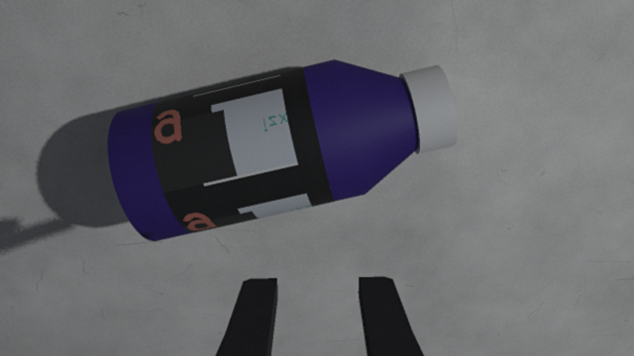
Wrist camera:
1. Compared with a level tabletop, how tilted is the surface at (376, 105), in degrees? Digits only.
48
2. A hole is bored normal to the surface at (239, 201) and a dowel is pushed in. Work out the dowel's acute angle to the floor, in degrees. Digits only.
76
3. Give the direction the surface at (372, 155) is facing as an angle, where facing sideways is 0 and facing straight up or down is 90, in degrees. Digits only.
62
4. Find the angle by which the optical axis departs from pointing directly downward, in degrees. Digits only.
30
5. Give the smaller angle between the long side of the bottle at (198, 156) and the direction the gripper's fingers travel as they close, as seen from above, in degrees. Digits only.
12
